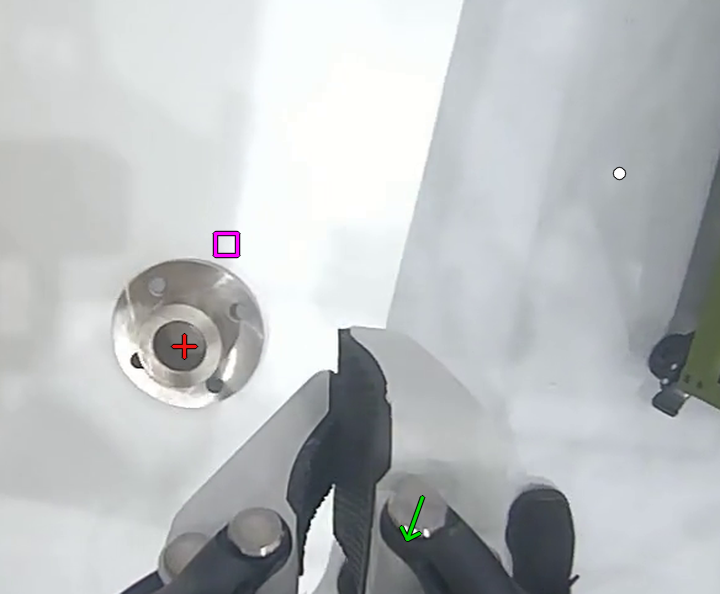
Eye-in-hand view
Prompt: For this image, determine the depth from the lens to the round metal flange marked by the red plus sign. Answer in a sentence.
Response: The round metal flange marked by the red plus sign lies at roughly 20.8 centimetres from the camera.

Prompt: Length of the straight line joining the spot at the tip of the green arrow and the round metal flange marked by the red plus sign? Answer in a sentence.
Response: From the spot at the tip of the green arrow to the round metal flange marked by the red plus sign it is 14.7 centimetres.

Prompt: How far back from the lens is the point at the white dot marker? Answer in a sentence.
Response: Relative to the camera, the point at the white dot marker sits at a depth of 82.3 centimetres.

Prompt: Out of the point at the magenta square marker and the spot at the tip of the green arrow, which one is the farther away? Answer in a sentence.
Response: In terms of distance to the camera, between the point at the magenta square marker and the spot at the tip of the green arrow the larger belongs to the point at the magenta square marker.

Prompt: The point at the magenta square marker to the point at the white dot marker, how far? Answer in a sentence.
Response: Between the point at the magenta square marker and the point at the white dot marker, the distance is 73.7 centimetres.

